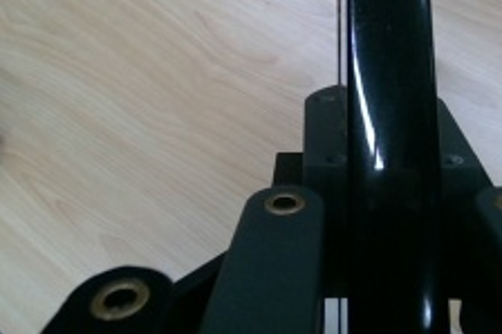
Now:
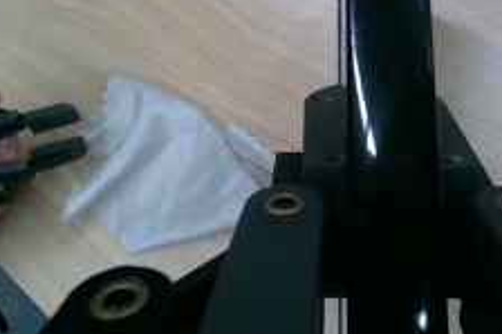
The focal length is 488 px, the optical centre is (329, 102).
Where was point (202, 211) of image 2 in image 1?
[163, 233]
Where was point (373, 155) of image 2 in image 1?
moved
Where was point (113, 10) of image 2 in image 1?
[74, 38]
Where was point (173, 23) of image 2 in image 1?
[135, 54]
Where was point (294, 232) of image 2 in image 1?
on the gripper
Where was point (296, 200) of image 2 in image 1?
on the gripper
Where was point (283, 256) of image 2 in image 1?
on the gripper
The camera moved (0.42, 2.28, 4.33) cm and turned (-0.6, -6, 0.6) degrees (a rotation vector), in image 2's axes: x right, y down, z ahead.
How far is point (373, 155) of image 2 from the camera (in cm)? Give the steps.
Same point in image 1: it moved, so can't triangulate
Depth by eye ≈ 7.9 cm
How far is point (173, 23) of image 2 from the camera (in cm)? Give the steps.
Same point in image 1: (135, 54)
Lens distortion: small
With the camera's turn undone = (135, 54) rotated by (0.6, 6, -0.6) degrees = (191, 52)
Shift in y = 52 - 23 = 29 px
Pixels from centre = 52 - 102 = -50 px
Depth = (focal length × move down - pixels from centre × move ahead) / shift = (488 × 2.28 - (-50) × 4.33) / 29 = (1112.64 - (-216.5)) / 29 = 1329.14 / 29 = 45.8 cm
